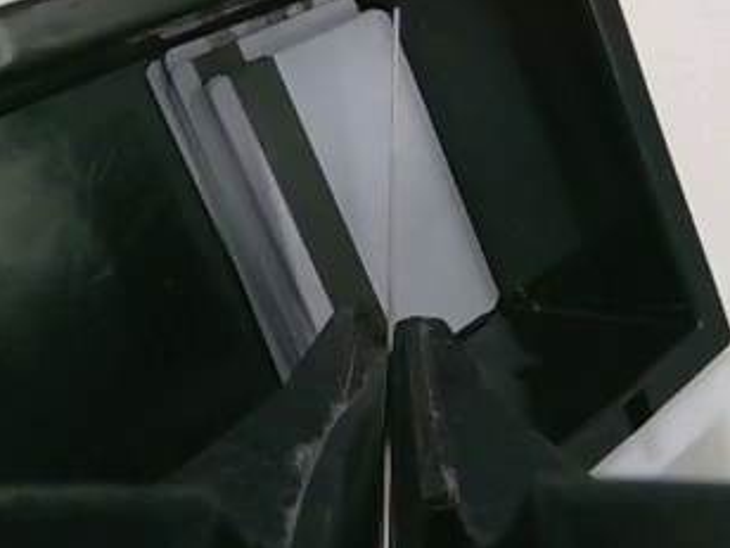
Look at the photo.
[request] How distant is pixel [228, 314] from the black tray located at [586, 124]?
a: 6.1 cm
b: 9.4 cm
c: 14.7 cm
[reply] b
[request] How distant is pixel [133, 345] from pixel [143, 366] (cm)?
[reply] 0.5 cm.
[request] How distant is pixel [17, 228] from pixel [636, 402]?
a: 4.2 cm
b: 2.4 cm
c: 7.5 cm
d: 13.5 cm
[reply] d
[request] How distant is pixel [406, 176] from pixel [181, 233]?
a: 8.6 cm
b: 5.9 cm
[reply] b
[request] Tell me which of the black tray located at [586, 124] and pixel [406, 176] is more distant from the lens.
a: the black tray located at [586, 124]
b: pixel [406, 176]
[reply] b
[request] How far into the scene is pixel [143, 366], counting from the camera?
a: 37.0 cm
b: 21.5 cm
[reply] b
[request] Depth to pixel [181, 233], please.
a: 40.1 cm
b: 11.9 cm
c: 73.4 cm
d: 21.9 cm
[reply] d
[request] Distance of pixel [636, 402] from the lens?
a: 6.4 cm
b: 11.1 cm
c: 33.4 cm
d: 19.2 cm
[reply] d
